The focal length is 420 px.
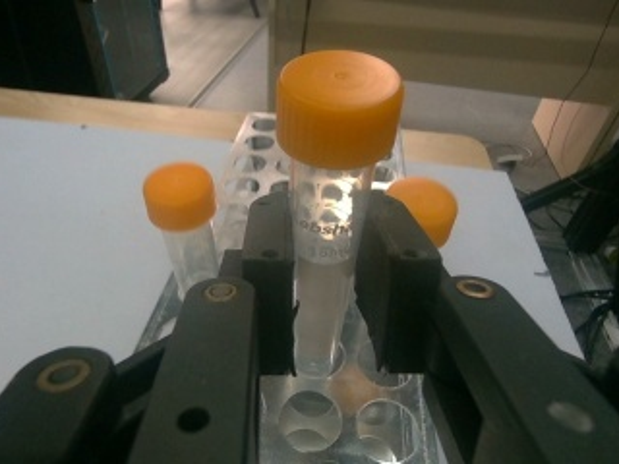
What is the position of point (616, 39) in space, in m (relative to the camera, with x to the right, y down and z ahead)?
(0.885, -0.557, 1.242)

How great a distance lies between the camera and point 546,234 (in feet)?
4.850

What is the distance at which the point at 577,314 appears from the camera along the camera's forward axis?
1.230 metres

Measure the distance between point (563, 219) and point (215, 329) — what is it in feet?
5.686

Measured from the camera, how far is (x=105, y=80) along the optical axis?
1483mm

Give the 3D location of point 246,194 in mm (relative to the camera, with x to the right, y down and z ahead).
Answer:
(-32, -19, 214)

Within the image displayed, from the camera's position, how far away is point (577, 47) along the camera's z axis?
50.18 inches

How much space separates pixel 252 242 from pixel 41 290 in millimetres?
229

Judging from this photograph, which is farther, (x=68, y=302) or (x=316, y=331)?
(x=68, y=302)

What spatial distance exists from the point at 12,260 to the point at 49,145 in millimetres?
147

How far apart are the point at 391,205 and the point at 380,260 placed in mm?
17

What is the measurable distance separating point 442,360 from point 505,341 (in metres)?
0.016

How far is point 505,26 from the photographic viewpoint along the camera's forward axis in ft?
4.206

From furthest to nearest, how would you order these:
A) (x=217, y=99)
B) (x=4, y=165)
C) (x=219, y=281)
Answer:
(x=217, y=99), (x=4, y=165), (x=219, y=281)

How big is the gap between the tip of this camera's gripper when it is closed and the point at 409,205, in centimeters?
2.8

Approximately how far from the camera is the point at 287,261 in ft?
0.253

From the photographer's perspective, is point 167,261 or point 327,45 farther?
point 327,45

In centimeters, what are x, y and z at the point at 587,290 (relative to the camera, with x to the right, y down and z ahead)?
(82.2, 17.5, 127.2)

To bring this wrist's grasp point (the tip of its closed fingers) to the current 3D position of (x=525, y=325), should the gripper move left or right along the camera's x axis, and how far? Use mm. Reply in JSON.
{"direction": "right", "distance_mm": 28}

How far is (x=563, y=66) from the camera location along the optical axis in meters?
1.312

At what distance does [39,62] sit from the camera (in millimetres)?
1270

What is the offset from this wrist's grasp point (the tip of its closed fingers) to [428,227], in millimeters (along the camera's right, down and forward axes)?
(28, -8, 5)

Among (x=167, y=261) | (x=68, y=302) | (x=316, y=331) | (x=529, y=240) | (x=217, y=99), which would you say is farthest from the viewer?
(x=217, y=99)

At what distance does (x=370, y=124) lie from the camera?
6.4cm

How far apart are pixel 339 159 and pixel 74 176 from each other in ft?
1.108

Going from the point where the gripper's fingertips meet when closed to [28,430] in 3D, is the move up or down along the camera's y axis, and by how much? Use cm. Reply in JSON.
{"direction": "down", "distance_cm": 1.7}

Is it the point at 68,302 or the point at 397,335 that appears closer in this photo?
the point at 397,335
